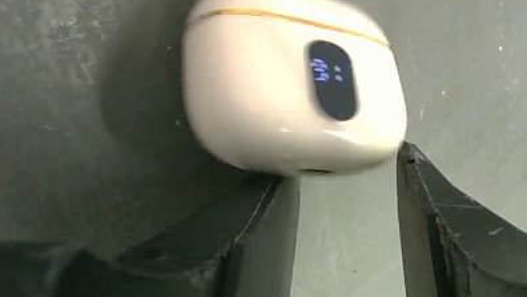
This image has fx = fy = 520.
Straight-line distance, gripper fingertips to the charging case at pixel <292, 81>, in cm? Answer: 4.9 centimeters
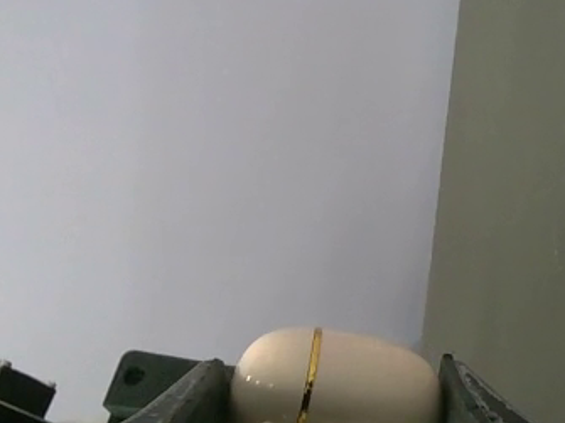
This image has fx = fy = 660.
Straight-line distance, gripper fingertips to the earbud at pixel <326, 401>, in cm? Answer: 1.6 centimeters
